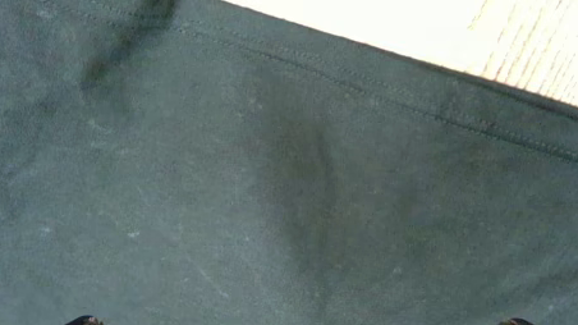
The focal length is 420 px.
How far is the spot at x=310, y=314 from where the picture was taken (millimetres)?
208 mm from the camera.

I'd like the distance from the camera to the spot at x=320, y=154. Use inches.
Roughly 7.8 in from the viewpoint.

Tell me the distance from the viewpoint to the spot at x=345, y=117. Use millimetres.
Approximately 194 mm.

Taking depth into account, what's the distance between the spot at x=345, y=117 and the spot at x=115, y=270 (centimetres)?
approx 15.0 cm

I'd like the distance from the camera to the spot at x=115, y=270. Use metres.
The spot at x=115, y=270 sits about 0.228 m away.

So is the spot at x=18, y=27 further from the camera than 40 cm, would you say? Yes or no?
No.

